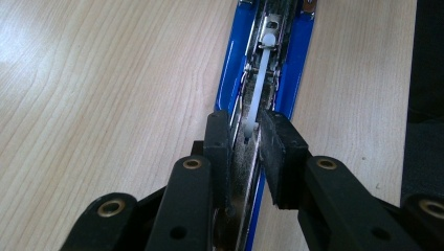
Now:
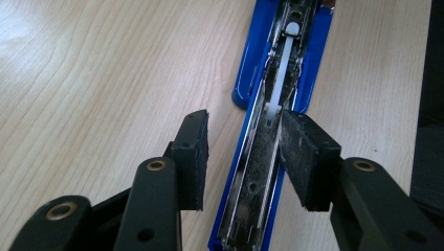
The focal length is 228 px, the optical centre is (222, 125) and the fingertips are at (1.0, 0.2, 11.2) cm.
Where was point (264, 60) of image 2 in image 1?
[241, 74]
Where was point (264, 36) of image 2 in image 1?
[243, 47]
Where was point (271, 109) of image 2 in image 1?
[248, 126]
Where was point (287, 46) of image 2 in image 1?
[264, 58]
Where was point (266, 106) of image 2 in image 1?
[243, 123]
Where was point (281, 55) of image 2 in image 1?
[258, 69]
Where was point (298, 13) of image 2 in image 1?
[275, 22]
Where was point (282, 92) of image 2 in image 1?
[259, 107]
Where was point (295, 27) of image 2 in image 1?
[272, 38]
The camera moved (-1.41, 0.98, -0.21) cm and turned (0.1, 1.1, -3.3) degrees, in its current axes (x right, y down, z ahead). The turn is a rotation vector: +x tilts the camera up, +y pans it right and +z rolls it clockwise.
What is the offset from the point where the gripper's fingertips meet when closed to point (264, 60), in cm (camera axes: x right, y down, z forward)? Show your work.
Same point in image 1: (241, 74)
Lens distortion: small
Corrected for the turn = (241, 74) rotated by (-0.1, -1.1, 3.3) degrees = (239, 76)
Parallax in x = 239 - 264 = -25 px
Pixels from centre = 239 - 222 = 17 px
Depth = (focal length · move right - pixels from centre · move ahead) / parallax = (228 · (-1.41) - 17 · (-0.21)) / (-25) = (-321.48 - (-3.57)) / (-25) = -317.91 / (-25) = 12.7 cm
Right of the camera = (x - centre x) · depth / focal length = (264 - 222) · 12.7 / 228 = 2.3 cm
Down from the camera = (y - centre y) · depth / focal length = (60 - 125) · 12.7 / 228 = -3.6 cm
From the fingertips = (right, down, depth) - fingertips = (2.3, -3.6, 12.7) - (1.0, 0.2, 11.2) = (1.3, -3.8, 1.5) cm
Would the fingertips close on that exact spot? no
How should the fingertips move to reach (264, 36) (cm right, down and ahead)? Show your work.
Same point in image 1: (243, 47)
Lens distortion: small
Corrected for the turn = (243, 47) rotated by (-0.1, -1.1, 3.3) degrees = (243, 49)
Parallax in x = 243 - 264 = -21 px
Pixels from centre = 243 - 222 = 21 px
Depth = (focal length · move right - pixels from centre · move ahead) / parallax = (228 · (-1.41) - 21 · (-0.21)) / (-21) = (-321.48 - (-4.41)) / (-21) = -317.07 / (-21) = 15.1 cm
Right of the camera = (x - centre x) · depth / focal length = (264 - 222) · 15.1 / 228 = 2.8 cm
Down from the camera = (y - centre y) · depth / focal length = (36 - 125) · 15.1 / 228 = -5.9 cm
From the fingertips = (right, down, depth) - fingertips = (2.8, -5.9, 15.1) - (1.0, 0.2, 11.2) = (1.8, -6.1, 3.9) cm
Would the fingertips close on that exact spot? no
